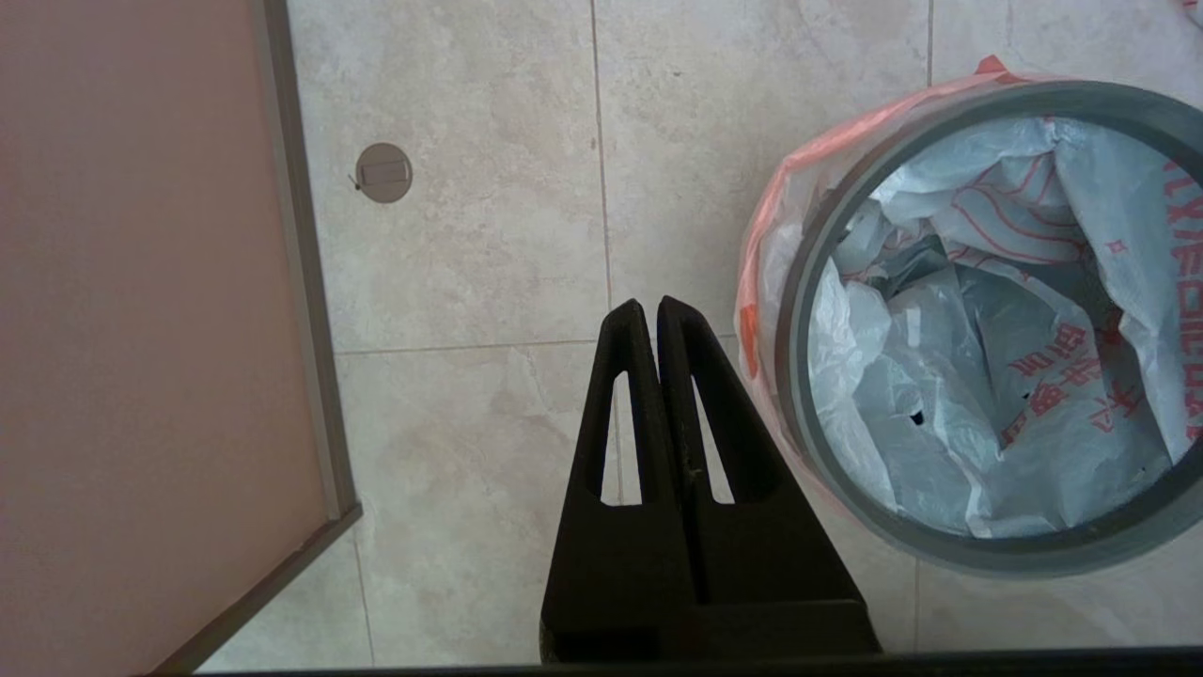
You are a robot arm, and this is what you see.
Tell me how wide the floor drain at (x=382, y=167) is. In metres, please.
0.061 m.
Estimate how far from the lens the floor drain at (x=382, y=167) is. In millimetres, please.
626 mm.
